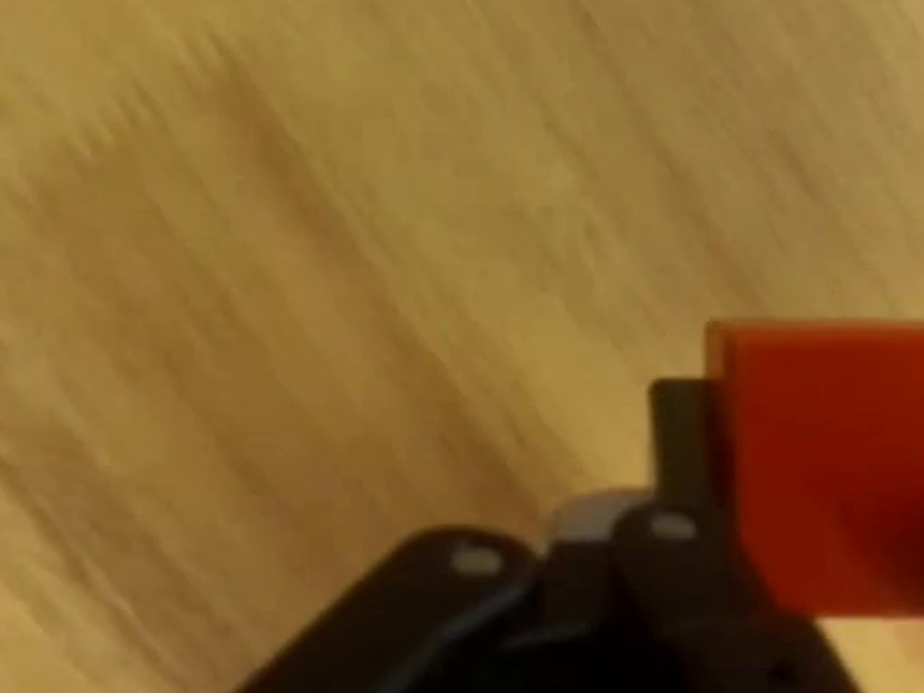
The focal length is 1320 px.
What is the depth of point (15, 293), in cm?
18.5
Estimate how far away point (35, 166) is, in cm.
18.6
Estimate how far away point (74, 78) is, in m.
0.187
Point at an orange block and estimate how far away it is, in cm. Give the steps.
Position in the image: (870, 408)
Edges: (863, 323), (863, 614)
Span in the image = 614 - 323 = 291 px
Actual span ~ 3.3 cm
Distance from the camera = focal length * actual span / span in the image = 1320 * 3.3 / 291 = 15.0 cm
